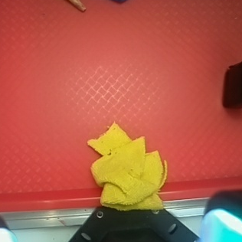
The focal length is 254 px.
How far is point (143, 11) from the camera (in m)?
0.316
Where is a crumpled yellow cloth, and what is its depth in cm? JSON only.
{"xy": [129, 168], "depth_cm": 25.8}
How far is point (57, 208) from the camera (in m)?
0.279
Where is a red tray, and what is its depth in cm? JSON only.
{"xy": [18, 105], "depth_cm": 30.1}
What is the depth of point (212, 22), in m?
0.319
